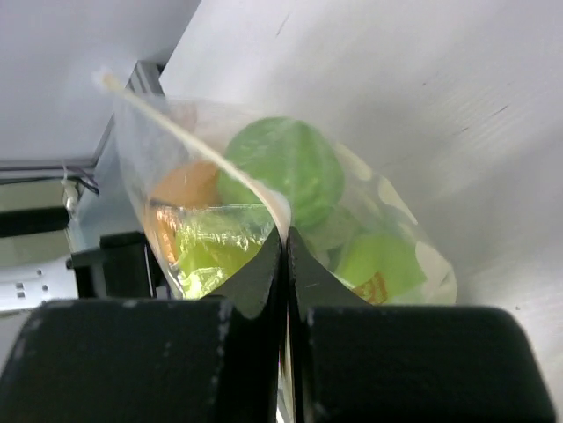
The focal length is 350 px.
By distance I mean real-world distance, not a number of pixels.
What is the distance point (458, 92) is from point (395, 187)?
8.2 cm

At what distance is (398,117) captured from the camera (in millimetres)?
273

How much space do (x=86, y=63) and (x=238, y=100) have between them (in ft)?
0.877

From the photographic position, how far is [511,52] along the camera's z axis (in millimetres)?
219

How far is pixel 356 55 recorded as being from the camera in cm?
29.1

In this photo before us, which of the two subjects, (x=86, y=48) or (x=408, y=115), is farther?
(x=86, y=48)

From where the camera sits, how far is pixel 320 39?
0.313 m

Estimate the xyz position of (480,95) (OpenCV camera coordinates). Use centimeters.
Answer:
(13.3, -8.1, 23.3)

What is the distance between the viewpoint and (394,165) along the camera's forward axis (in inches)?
11.04

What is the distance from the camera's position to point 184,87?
468mm

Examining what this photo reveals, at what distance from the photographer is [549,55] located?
207mm

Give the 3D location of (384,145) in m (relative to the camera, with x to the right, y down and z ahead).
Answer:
(0.082, -0.056, 0.284)

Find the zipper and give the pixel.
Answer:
[189,141]

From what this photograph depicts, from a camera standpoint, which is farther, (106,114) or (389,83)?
(106,114)

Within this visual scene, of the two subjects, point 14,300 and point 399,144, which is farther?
point 14,300

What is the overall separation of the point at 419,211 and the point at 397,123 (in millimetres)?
72

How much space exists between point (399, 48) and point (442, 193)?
117mm

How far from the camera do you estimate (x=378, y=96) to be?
0.926 feet
